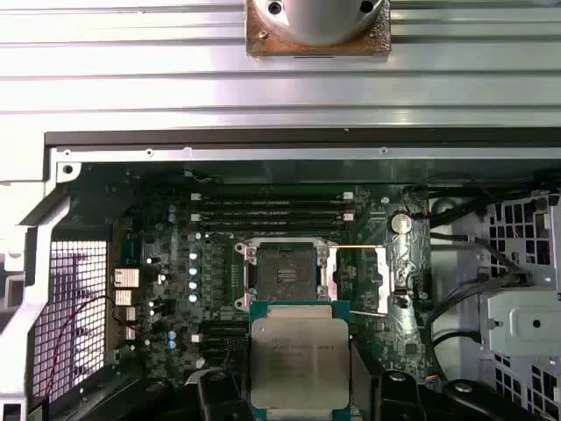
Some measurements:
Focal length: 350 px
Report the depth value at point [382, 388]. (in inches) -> It's roughly 4.1 inches from the lens.
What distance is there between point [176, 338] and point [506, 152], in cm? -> They're about 31.4 centimeters apart.
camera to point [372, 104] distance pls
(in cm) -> Estimated at 38.1 centimeters.
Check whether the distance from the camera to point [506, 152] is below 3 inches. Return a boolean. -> false
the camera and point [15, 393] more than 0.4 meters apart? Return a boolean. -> false
